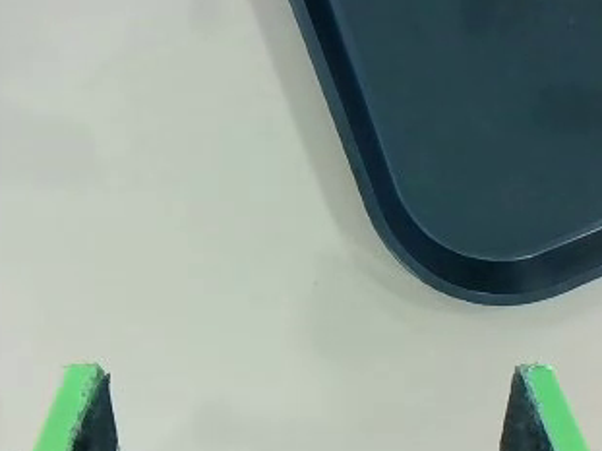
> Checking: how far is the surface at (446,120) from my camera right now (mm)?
The range from the camera to the surface at (446,120) is 250 millimetres.
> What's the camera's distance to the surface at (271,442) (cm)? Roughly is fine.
Relative to the camera, the surface at (271,442) sits at a depth of 28 centimetres.
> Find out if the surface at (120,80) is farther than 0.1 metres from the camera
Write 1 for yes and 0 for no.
1
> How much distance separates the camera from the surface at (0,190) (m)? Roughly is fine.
The surface at (0,190) appears at a camera distance of 0.25 metres.
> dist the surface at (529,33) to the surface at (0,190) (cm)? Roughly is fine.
The actual distance between the surface at (529,33) and the surface at (0,190) is close to 21 centimetres.
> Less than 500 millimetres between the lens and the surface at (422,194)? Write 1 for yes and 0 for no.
1
